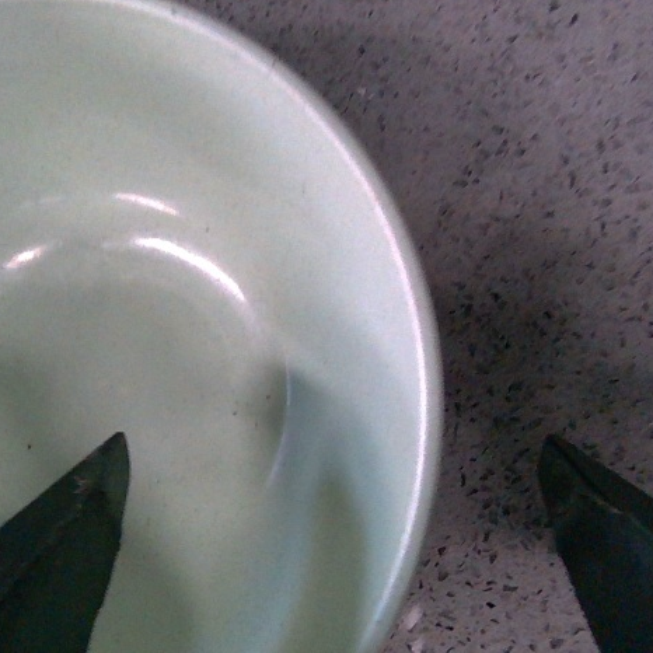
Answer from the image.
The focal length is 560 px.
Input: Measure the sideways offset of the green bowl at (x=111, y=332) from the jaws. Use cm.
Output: 5.0 left
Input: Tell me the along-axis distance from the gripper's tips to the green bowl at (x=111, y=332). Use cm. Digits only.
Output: 4.3
